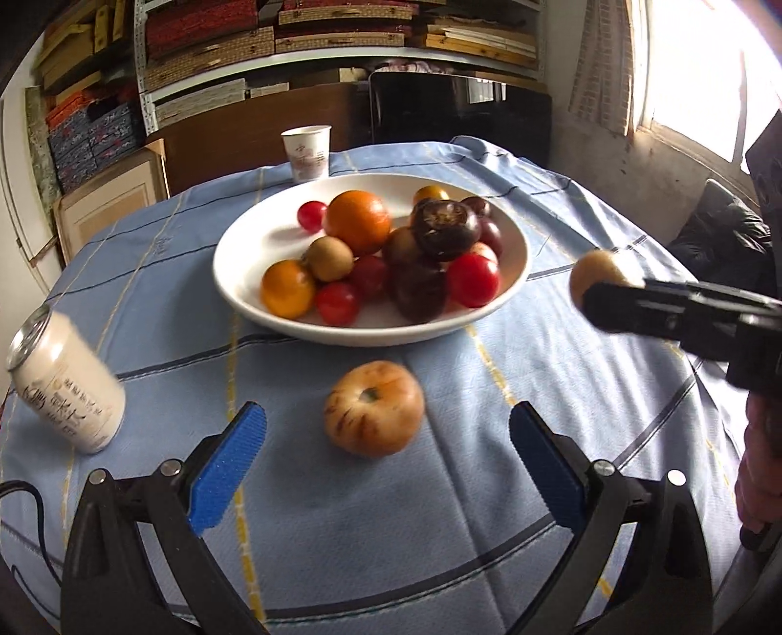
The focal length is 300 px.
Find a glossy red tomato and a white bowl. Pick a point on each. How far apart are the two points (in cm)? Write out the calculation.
Glossy red tomato: at (473, 276), depth ≈ 15.2 cm
White bowl: at (267, 234), depth ≈ 26.1 cm
Offset in the image plane ≈ 16.9 cm
Depth offset = 26.1 − 15.2 = 10.9 cm
Total distance = √(offset in the image plane² + depth offset²) = √(16.9² + 10.9²) = 20.1 cm
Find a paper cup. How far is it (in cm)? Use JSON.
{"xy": [308, 144], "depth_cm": 35.5}
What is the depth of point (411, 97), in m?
0.951
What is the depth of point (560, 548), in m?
0.095
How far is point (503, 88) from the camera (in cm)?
99.2
